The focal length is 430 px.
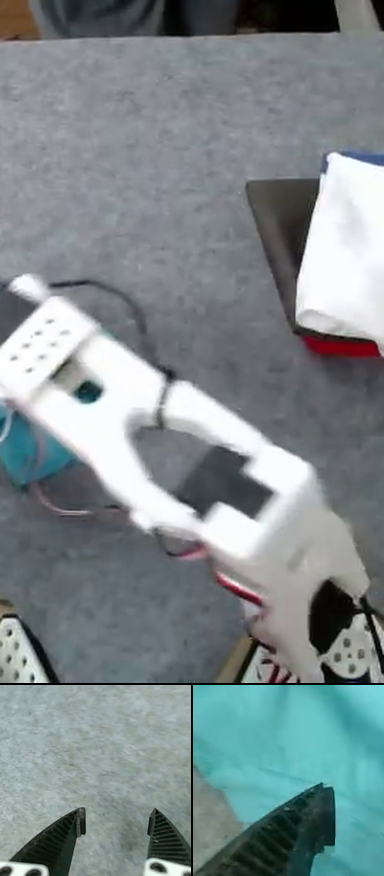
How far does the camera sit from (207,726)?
15.4cm

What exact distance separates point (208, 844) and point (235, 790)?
0.028 m

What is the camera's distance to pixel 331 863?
0.159 metres

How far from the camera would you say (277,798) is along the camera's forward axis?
15.6 cm

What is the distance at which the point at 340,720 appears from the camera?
147mm

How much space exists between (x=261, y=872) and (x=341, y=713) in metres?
0.067

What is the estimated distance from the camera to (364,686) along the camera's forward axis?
137mm

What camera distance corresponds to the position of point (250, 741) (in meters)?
0.154

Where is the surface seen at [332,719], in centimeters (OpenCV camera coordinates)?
(1.5, -2.1, 14.8)

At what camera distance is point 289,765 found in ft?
0.507

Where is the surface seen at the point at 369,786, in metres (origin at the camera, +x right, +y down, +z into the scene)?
(0.028, 0.002, 0.150)

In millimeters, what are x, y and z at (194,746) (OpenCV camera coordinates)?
(-33, -12, 160)

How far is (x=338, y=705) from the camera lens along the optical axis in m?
0.146

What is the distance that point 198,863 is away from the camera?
179 mm

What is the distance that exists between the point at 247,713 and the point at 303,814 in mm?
48

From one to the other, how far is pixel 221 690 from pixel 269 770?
3.2 centimetres

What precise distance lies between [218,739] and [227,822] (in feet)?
0.112
